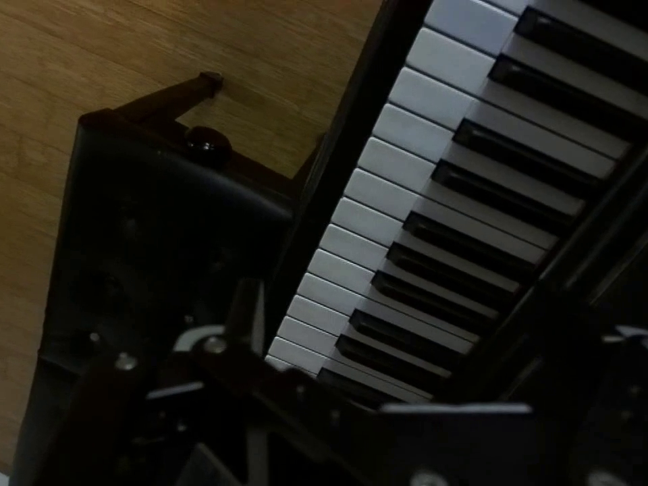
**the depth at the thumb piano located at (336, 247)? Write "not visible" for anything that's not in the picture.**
not visible

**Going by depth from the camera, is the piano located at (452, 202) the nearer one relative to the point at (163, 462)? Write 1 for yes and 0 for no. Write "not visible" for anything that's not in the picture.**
0

